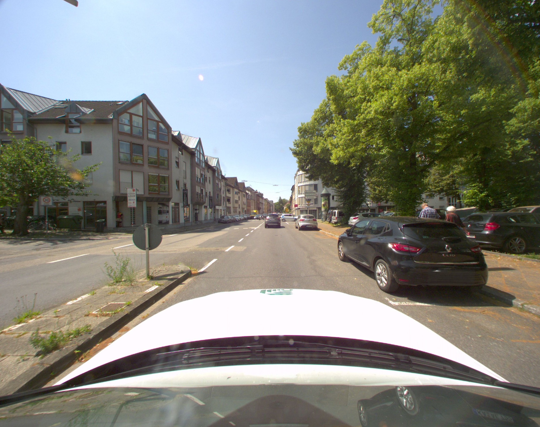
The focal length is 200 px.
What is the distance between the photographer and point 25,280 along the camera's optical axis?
17.0ft

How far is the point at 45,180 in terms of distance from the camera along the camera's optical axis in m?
13.8

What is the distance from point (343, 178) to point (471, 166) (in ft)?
37.6

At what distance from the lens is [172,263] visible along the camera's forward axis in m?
6.43

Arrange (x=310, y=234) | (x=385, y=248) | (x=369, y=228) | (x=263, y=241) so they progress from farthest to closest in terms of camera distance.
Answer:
(x=310, y=234) > (x=263, y=241) > (x=369, y=228) > (x=385, y=248)

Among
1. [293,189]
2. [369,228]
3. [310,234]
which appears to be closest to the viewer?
[369,228]

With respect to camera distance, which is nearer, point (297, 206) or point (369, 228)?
point (369, 228)

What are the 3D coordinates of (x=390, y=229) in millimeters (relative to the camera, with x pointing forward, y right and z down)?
(4006, 2317, 344)

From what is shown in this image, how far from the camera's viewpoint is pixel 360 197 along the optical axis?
1908 cm

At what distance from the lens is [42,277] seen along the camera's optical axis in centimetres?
540

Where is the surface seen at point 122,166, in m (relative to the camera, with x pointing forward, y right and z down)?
(18.97, -14.18, -4.24)

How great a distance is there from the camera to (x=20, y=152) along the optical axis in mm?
12674

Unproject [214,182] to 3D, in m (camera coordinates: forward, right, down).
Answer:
(41.79, -12.30, -6.10)

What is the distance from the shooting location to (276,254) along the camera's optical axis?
7671mm

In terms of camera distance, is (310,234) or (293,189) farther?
(293,189)

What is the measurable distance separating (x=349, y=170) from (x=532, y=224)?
1396cm

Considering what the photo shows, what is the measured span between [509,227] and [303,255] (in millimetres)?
6991

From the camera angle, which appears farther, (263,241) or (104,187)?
(104,187)

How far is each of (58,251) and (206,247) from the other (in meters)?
7.23

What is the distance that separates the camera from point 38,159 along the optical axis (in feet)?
46.3

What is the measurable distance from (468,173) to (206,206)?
120 ft

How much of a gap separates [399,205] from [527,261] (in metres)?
6.79

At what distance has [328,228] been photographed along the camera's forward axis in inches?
750
